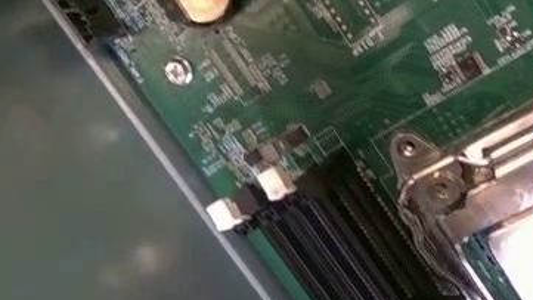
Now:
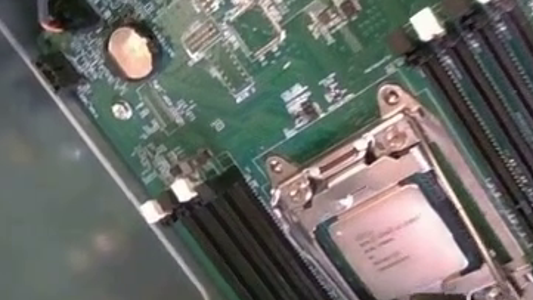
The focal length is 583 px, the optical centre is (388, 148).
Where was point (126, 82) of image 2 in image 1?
[186, 29]
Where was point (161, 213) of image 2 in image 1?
[238, 217]
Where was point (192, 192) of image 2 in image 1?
[288, 187]
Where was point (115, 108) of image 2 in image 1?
[169, 69]
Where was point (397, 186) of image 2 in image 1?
out of view
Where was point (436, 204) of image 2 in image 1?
out of view
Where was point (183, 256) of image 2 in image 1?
[260, 276]
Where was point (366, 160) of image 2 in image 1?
out of view
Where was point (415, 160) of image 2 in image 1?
out of view
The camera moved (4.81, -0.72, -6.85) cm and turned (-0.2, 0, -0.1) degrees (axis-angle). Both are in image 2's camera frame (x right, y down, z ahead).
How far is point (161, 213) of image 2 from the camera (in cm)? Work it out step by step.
In image 1: (238, 217)
Lens distortion: small
With the camera's turn undone = (238, 217) rotated by (0.2, 0, 0.1) degrees = (238, 215)
Shift in x = 238 − 161 = 77 px
Pixels from centre = 238 − 388 = -150 px
Depth = (focal length × move right − pixels from centre × move ahead) ÷ shift = (583 × 4.81 − (-150) × (-6.85)) ÷ 77 = (2804.23 − 1027.5) ÷ 77 = 1776.73 ÷ 77 = 23.1 cm
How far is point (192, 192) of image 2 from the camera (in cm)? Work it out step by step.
In image 1: (288, 187)
Lens distortion: small
With the camera's turn undone = (288, 187) rotated by (0.2, 0, 0.1) degrees = (288, 185)
Shift in x = 288 − 192 = 96 px
Pixels from centre = 288 − 388 = -100 px
Depth = (focal length × move right − pixels from centre × move ahead) ÷ shift = (583 × 4.81 − (-100) × (-6.85)) ÷ 96 = (2804.23 − 685) ÷ 96 = 2119.23 ÷ 96 = 22.1 cm
